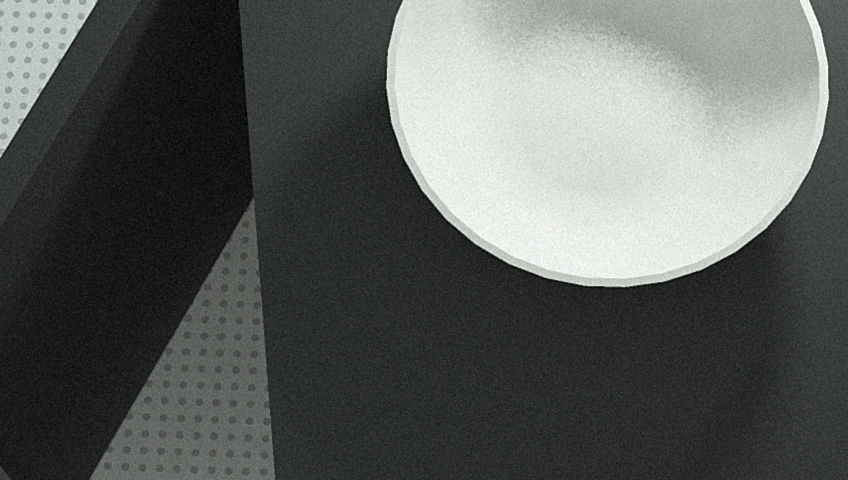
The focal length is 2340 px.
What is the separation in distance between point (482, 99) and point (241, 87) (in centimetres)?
23.7

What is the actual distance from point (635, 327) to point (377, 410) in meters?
0.096

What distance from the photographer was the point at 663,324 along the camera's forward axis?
0.832 metres

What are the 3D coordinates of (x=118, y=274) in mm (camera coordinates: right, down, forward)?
(-133, 15, 1020)

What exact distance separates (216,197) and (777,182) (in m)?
0.373

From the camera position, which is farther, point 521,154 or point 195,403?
point 195,403

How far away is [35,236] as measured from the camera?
34.99 inches

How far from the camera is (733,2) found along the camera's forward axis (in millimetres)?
851

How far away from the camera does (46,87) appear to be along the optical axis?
2.829 feet

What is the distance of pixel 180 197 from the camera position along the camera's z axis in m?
1.056

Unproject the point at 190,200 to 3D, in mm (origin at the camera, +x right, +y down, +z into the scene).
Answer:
(-107, -18, 1075)

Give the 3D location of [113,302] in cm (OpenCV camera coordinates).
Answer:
(-13.7, 2.8, 103.4)

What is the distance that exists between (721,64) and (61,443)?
0.378m

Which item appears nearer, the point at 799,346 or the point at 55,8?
the point at 799,346

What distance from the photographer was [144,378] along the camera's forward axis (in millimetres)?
1151

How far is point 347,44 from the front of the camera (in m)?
0.866

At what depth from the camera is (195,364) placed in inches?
45.76

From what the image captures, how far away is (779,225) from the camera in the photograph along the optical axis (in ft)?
2.766

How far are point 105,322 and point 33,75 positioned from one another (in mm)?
221

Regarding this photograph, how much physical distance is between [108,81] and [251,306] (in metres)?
0.304
